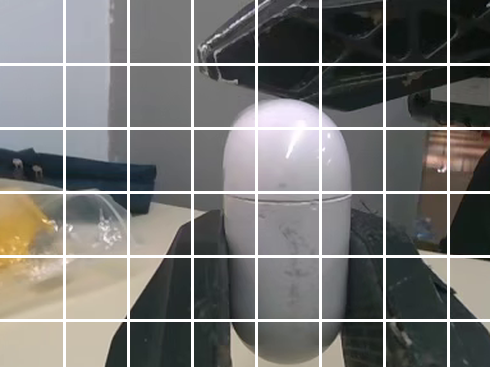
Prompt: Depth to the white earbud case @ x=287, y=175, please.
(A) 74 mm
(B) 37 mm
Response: A

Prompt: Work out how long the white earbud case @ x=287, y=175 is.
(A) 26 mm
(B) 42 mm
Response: B

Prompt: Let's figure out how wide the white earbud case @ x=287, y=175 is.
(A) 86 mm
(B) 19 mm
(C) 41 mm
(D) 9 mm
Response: B

